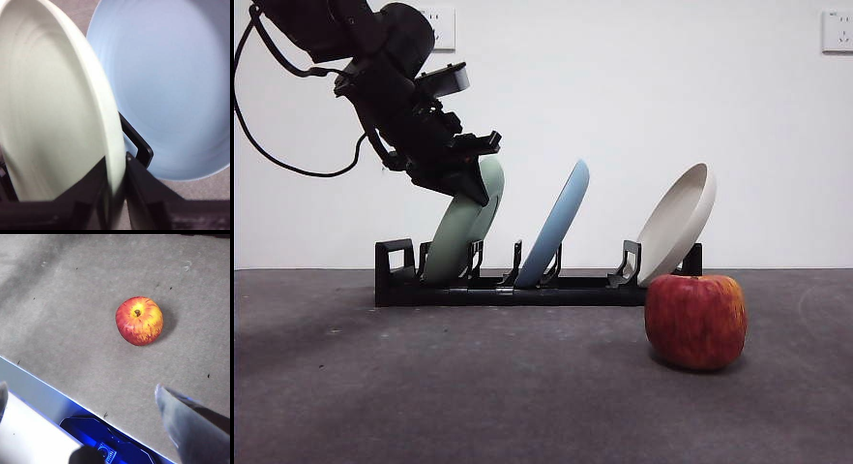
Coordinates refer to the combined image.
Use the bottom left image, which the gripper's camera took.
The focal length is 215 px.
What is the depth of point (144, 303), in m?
0.321
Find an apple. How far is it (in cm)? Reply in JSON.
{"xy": [139, 320], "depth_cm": 31.2}
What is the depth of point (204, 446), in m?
0.091
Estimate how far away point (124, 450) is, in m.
0.901
